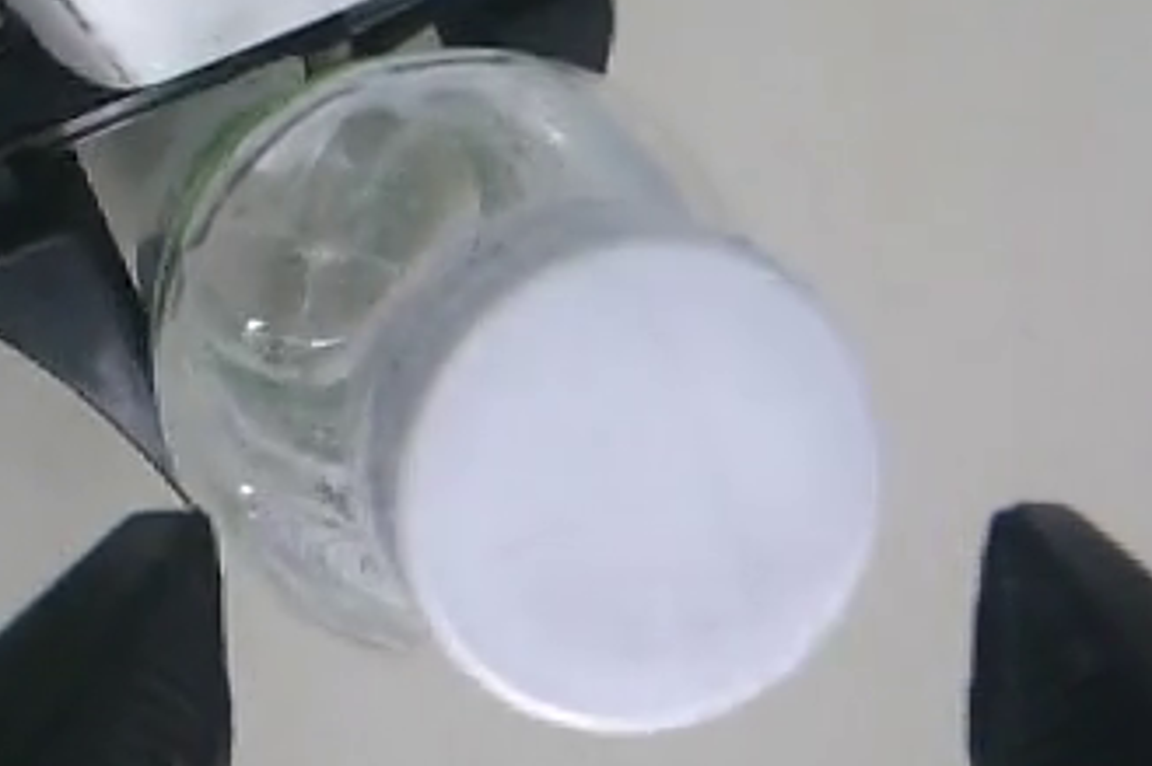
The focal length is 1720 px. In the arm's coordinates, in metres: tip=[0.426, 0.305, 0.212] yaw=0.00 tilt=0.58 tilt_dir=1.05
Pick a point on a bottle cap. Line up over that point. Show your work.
Bottle cap: at (628, 484)
Going straight down, the gripper lands at: (571, 629)
Gap right in the picture ≈ 0.003 m
Gap up in the picture ≈ 0.011 m
Picture right, in the arm's axes = (cos(yaw), sin(yaw)) = (cos(0.00), sin(0.00)) = (1.000, 0.000)
Picture up, in the arm's axes = (-sin(yaw), cos(yaw)) = (0.000, 1.000)
Move = gap right × picture right + gap up × picture up = 0.003 × (1.000, 0.000) + 0.011 × (0.000, 1.000) = (0.003, 0.011) m
New position = tip + move = (0.426, 0.305) + (0.003, 0.011) = (0.429, 0.316) m
Length of the move = √(0.003² + 0.011²) = 0.011 m
Lined up already (within 0.02 m)? 0.011 < 0.02, so yes
